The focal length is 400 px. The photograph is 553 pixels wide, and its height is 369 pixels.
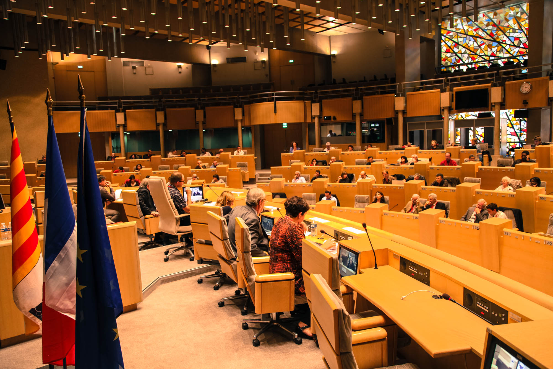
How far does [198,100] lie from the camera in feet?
63.2

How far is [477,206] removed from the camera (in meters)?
6.41

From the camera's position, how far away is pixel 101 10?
13359 millimetres

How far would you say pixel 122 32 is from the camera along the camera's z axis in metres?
11.2

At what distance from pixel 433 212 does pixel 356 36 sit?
1707 centimetres

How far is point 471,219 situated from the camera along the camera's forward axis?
252 inches

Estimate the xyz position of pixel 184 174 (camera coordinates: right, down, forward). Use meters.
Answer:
(-2.93, -0.33, 12.73)

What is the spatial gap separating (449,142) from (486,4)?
25.3 ft

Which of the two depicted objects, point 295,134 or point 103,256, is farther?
point 295,134

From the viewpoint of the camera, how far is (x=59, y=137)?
1972 centimetres

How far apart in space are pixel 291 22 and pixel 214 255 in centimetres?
1631

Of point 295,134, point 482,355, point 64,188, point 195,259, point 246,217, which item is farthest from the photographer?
point 295,134

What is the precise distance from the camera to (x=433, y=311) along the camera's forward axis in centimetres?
263

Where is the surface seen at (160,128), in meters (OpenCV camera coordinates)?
(-5.51, -2.67, 18.95)

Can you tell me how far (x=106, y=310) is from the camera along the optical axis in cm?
217

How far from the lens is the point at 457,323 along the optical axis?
2473 millimetres

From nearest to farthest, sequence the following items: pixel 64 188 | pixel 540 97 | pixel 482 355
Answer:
pixel 482 355, pixel 64 188, pixel 540 97

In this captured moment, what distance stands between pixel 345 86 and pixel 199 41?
26.9ft

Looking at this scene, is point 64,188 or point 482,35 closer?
point 64,188

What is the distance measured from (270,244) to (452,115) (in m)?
17.3

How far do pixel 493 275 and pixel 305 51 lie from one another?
18.5 meters

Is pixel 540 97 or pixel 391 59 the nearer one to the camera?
pixel 540 97

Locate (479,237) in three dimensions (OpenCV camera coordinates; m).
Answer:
(2.63, 0.69, 5.18)
